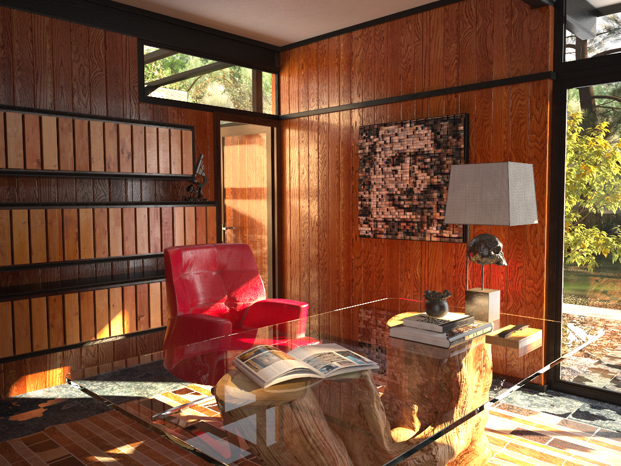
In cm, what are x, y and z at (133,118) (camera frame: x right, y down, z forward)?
(-127, -82, 385)

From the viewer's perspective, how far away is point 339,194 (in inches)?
175

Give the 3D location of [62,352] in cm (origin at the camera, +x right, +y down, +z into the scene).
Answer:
(-164, 79, 356)

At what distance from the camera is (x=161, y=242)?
373 cm

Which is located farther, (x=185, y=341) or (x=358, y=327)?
(x=185, y=341)

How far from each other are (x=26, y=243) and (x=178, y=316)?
43.8 inches

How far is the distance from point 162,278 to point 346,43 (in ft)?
7.65

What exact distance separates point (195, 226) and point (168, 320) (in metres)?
1.25

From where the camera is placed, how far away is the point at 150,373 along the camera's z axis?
1.79 metres

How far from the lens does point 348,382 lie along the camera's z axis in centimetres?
169

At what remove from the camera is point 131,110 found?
3.85m

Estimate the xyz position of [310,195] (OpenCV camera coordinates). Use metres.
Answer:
(0.00, -0.32, 4.68)

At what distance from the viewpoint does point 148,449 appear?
2.61 meters

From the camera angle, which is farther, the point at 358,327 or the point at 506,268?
the point at 506,268

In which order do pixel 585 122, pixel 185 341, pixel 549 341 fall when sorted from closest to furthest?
pixel 549 341, pixel 185 341, pixel 585 122

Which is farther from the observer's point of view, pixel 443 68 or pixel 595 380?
pixel 443 68

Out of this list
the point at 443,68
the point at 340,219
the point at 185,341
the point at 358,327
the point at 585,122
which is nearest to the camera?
the point at 358,327

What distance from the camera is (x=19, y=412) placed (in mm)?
3082

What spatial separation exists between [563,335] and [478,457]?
66cm

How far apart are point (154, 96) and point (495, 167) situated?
2.66 meters

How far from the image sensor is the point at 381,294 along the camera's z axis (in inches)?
165

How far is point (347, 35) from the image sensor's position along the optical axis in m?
4.31

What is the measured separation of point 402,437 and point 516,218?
1.37 m
